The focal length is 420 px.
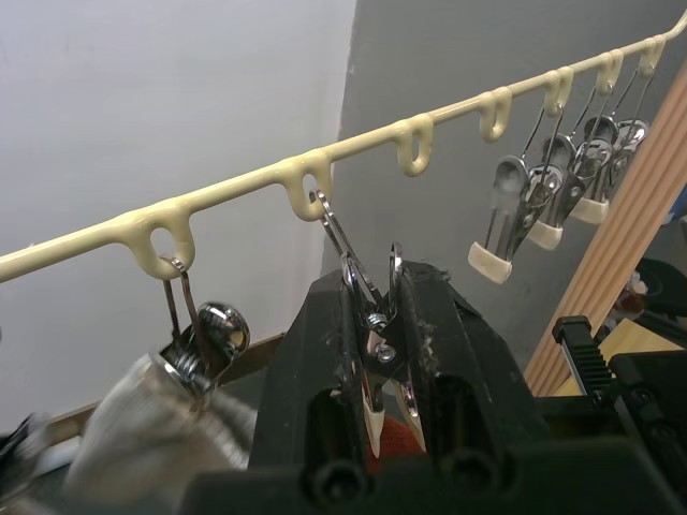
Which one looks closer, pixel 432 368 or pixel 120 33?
pixel 432 368

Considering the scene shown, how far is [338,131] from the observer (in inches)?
36.26

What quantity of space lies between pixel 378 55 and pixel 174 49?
1.188ft

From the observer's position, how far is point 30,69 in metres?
0.59

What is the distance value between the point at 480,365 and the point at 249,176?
75 millimetres

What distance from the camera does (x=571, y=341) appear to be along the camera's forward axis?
165mm

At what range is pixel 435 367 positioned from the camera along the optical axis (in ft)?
0.22

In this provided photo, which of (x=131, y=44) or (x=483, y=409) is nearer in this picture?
(x=483, y=409)

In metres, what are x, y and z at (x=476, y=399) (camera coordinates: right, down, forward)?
(0.018, 0.021, 0.061)

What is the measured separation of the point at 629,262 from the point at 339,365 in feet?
1.34

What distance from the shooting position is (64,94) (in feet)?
2.08

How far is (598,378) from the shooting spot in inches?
5.82

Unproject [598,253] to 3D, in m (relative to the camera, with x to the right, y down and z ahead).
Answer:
(0.232, -0.004, 0.393)

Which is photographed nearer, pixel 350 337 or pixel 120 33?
pixel 350 337

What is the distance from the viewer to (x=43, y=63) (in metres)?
0.60

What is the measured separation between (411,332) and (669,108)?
38.4 centimetres

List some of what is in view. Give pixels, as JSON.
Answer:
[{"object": "clip hanger", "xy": [408, 133]}]

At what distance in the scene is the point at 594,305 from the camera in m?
0.41
